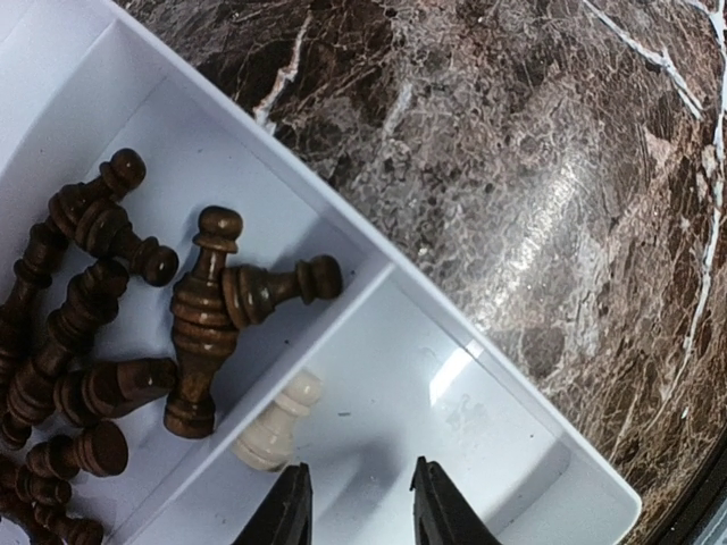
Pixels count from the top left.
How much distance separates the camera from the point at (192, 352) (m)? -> 0.087
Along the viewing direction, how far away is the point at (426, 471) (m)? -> 0.085
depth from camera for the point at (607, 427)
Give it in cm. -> 11.2
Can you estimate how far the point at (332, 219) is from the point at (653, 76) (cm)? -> 13.2
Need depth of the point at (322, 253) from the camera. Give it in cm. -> 10.0
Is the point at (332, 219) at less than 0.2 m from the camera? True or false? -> True.
